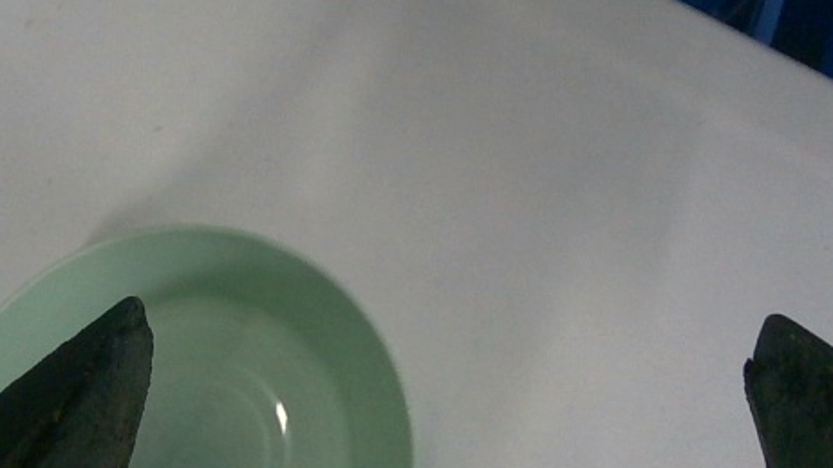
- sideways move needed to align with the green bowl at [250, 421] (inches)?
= left by 2.1
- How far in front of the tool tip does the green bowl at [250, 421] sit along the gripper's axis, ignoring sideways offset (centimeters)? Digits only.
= 7.7
